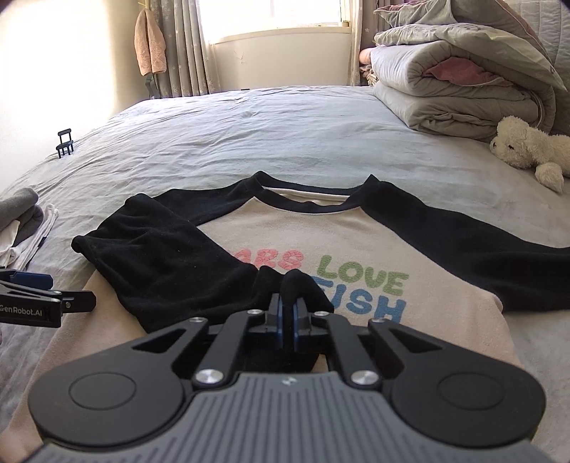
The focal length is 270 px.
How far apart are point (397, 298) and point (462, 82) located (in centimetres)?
58.6

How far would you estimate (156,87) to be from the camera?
2.12m

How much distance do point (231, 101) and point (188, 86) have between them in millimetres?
1594

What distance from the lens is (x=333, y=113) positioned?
711 mm

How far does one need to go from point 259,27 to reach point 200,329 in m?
2.72

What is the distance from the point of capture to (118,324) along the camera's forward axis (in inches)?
7.07

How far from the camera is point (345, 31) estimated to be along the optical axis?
1769 millimetres

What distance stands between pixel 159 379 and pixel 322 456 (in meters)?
0.04

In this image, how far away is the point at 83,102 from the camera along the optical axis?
1.48 meters

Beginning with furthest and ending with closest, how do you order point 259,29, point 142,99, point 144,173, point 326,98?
1. point 142,99
2. point 259,29
3. point 326,98
4. point 144,173

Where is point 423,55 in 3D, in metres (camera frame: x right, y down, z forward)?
(0.324, -0.433, 0.460)

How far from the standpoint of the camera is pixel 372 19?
1.56 meters

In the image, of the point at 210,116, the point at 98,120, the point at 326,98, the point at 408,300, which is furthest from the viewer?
the point at 98,120

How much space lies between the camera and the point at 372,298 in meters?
0.19

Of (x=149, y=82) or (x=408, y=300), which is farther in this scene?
(x=149, y=82)

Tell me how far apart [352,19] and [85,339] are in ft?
8.34

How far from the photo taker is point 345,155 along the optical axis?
42.5 centimetres

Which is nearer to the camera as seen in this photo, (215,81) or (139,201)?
(139,201)

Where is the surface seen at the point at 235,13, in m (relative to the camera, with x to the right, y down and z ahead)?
(-0.492, -2.119, 1.814)

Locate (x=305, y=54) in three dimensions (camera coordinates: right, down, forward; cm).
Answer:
(16.7, -163.0, 197.0)

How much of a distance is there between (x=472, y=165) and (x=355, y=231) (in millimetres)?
318

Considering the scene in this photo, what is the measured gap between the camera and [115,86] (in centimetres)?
177.8

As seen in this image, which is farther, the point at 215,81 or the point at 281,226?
the point at 215,81
